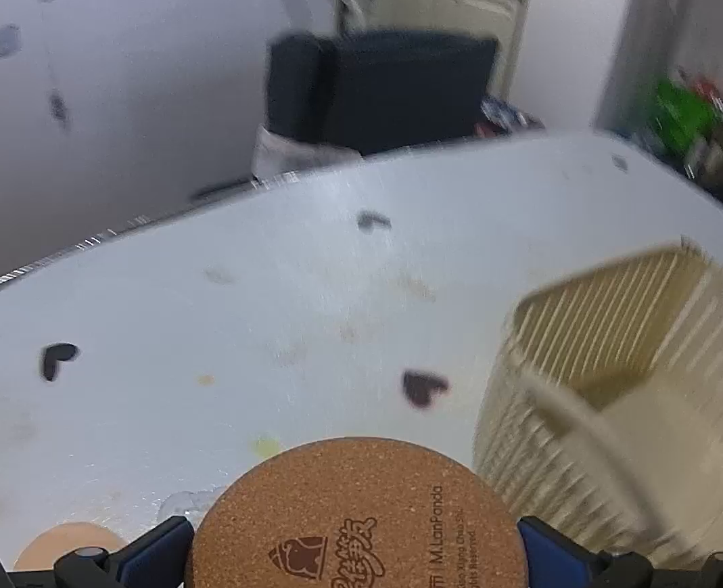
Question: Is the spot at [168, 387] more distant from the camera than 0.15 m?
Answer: yes

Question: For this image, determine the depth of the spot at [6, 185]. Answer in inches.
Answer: 29.9 in

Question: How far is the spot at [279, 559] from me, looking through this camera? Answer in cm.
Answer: 10.7 cm

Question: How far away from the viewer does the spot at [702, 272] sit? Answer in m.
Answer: 0.259 m

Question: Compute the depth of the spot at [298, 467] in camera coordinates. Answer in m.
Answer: 0.128 m

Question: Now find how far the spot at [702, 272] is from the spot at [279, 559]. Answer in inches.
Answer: 11.3 in

